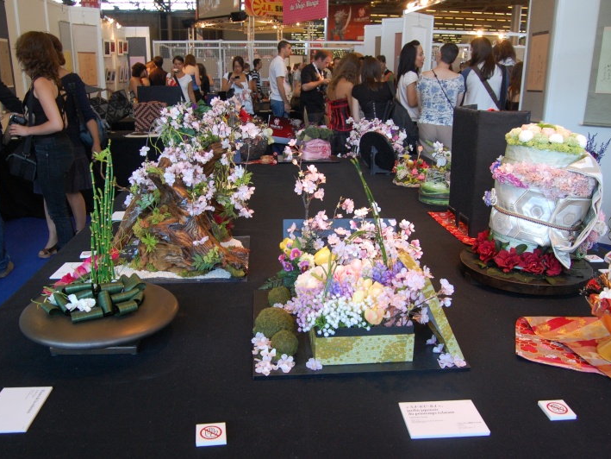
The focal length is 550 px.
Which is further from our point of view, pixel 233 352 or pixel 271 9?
pixel 271 9

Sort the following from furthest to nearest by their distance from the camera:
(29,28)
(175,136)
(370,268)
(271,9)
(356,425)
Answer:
(271,9)
(29,28)
(175,136)
(370,268)
(356,425)

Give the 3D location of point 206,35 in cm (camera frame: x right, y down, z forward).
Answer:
(-402, -785, 2223)

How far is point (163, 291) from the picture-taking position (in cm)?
146

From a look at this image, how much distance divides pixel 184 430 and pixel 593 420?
81cm

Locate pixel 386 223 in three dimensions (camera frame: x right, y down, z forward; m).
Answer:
(0.26, -0.02, 1.76)

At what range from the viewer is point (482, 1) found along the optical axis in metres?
15.4

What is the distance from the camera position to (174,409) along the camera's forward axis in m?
1.12

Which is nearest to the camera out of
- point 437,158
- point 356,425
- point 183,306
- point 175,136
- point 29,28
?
point 356,425

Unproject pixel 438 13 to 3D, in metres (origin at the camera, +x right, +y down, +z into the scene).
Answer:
(4.53, -7.37, 18.81)

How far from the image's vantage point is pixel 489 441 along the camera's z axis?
3.41 feet

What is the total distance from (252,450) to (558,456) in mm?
555

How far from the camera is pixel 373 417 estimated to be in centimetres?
110

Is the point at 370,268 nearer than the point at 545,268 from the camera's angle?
Yes

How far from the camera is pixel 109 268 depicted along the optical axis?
146 centimetres

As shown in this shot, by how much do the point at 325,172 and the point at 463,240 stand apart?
1.63m

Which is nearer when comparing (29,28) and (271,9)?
(29,28)

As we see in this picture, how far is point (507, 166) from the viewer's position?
168 cm

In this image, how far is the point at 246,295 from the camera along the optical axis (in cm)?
172

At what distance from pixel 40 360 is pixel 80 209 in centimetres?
241

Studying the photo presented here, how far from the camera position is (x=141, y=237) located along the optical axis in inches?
73.8

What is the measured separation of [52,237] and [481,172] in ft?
9.38

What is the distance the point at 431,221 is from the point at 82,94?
2.26 meters
